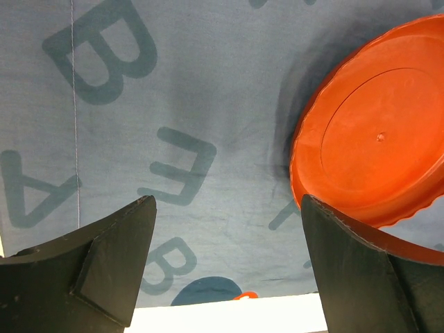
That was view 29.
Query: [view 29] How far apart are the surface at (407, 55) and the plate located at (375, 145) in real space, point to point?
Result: approx. 70 millimeters
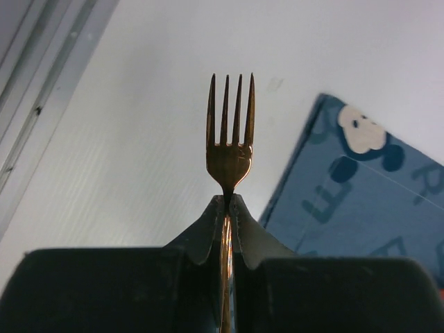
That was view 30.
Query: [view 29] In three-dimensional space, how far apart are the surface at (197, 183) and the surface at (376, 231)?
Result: approx. 134 millimeters
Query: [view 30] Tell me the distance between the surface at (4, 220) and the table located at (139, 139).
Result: approx. 136 millimeters
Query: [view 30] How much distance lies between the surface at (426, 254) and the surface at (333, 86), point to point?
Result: approx. 255 millimeters
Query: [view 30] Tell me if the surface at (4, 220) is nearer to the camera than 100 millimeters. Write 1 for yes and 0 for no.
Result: 0
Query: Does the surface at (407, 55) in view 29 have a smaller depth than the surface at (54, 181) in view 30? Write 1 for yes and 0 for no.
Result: 1
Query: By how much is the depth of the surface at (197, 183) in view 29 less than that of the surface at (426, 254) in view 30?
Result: 145 millimeters
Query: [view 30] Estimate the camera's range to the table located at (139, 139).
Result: approx. 253 millimeters
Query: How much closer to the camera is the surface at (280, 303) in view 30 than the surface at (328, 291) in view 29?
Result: 80 millimeters
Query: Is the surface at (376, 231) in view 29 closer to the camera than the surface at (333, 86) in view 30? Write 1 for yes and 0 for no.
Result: 1
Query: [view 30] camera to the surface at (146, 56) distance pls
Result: approx. 246 millimeters
